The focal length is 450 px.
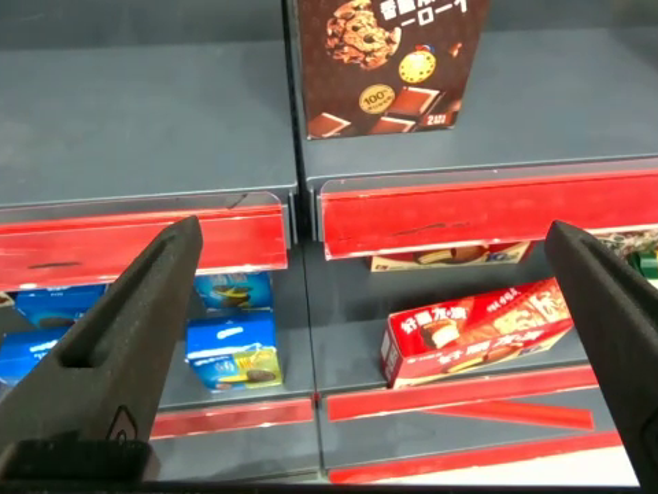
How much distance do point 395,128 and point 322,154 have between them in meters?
0.051

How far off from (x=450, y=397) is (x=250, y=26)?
54.8cm

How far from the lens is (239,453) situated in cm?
66.8

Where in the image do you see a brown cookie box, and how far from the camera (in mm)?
(385, 62), 242 mm

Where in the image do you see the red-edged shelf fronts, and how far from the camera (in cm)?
[553,206], 28.3 cm

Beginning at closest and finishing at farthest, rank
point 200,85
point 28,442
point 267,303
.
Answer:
point 28,442 → point 200,85 → point 267,303

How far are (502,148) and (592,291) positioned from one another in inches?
8.03

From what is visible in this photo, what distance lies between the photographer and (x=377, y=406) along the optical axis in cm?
64.0

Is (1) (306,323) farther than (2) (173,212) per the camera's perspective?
Yes

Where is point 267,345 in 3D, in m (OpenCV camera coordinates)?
(-0.070, 0.113, 0.520)

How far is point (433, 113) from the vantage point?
27.9 centimetres

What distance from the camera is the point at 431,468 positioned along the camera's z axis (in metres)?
0.692

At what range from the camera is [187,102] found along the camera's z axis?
0.967ft

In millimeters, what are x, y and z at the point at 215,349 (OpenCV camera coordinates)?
(-129, 117, 517)

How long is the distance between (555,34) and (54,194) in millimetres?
370

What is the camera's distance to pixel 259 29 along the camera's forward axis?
342mm

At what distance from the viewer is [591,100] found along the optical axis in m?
0.305

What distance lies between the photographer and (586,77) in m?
0.318
